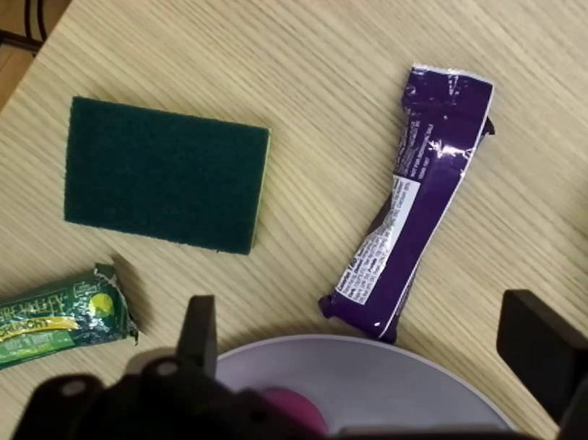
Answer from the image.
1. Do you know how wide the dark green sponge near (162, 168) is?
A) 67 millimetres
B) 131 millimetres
A
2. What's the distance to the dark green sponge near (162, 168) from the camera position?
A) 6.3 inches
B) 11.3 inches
B
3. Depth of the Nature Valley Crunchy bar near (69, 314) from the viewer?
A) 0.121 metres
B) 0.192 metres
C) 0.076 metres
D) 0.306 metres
D
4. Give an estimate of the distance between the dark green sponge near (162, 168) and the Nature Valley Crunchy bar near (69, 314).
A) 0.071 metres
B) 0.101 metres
B
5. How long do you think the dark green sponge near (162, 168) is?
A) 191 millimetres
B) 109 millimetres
B
